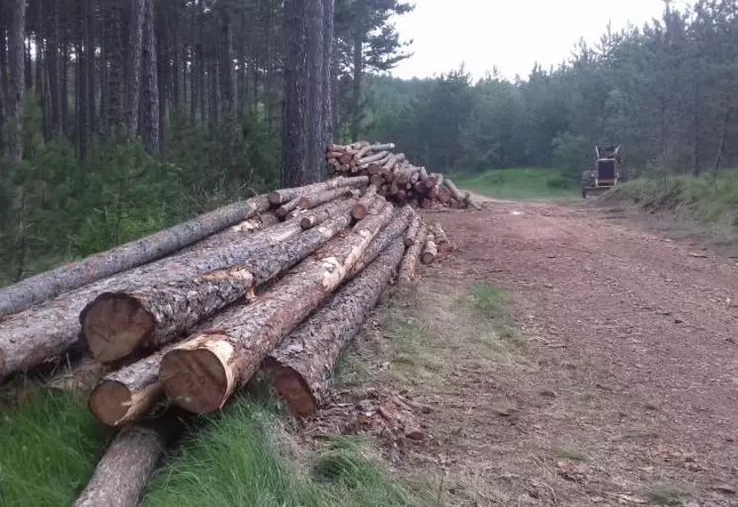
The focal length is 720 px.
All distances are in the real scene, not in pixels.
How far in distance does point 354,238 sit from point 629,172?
28.6 meters

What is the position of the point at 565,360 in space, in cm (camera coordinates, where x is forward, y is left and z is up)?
(616, -168, -91)

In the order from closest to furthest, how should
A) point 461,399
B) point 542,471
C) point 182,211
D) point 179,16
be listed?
point 542,471 < point 461,399 < point 182,211 < point 179,16

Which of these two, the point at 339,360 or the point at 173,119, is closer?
the point at 339,360

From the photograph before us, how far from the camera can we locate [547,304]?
7.98 meters

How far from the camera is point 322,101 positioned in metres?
16.5

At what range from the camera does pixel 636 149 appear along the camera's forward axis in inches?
1378

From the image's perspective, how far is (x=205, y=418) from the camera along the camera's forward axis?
3934mm

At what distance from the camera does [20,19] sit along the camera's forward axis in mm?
13734

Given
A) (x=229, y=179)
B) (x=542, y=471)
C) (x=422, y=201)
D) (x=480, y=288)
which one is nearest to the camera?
(x=542, y=471)

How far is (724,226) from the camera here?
13977 mm

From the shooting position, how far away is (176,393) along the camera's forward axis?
12.4 ft

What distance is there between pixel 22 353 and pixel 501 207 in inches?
643

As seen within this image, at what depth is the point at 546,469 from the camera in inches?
160

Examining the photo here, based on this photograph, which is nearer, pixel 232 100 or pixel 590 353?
pixel 590 353

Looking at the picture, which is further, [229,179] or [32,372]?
[229,179]

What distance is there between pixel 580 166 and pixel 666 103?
1138 centimetres

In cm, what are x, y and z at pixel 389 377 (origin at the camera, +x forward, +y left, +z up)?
(532, -15, -91)

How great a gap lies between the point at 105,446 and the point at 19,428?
590 mm

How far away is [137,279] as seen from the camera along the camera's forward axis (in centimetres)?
518

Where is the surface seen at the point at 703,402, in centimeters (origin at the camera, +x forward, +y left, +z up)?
(533, -247, -110)

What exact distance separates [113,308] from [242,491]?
136 centimetres

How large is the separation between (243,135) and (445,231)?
4.48 metres
